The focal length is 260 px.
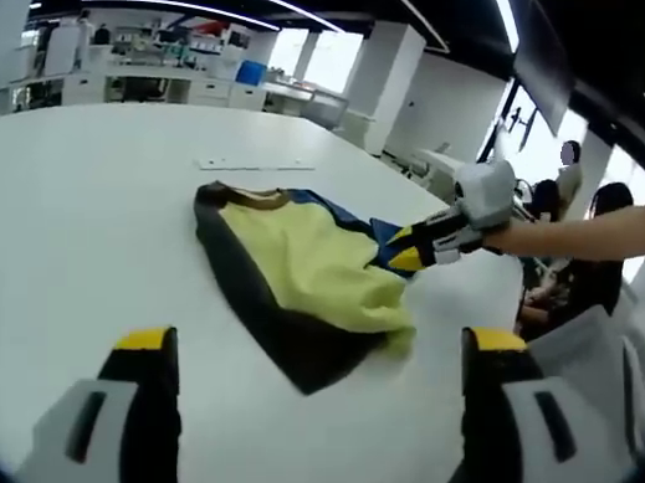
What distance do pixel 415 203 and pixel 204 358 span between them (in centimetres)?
67.6

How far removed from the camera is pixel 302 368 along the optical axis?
0.212m

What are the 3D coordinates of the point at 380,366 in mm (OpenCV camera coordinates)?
(60, 129, 242)

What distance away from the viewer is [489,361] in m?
0.076

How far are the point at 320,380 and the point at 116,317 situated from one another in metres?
0.191

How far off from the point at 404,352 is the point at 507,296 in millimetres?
362

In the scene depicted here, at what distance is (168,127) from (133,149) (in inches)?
7.83

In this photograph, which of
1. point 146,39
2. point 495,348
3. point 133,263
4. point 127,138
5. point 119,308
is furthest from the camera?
point 146,39

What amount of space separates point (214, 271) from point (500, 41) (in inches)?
184.43

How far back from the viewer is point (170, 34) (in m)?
3.785

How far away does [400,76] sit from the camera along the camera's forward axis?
12.387 ft

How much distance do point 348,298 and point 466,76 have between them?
5.429m

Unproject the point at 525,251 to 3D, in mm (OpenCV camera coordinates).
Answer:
(276, 20, 279)

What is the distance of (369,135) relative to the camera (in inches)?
167.88

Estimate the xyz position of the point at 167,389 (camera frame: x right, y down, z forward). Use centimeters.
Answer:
(-5.5, 5.5, 7.2)

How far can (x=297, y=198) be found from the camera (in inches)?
17.98

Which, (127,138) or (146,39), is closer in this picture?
(127,138)

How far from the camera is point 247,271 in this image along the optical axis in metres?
0.260

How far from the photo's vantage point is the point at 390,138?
5.026 meters

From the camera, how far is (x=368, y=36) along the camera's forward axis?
4.292 metres

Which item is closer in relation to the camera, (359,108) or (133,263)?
(133,263)

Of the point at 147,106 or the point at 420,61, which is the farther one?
the point at 420,61

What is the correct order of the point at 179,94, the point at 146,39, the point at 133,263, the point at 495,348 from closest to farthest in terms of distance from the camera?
the point at 495,348 → the point at 133,263 → the point at 179,94 → the point at 146,39
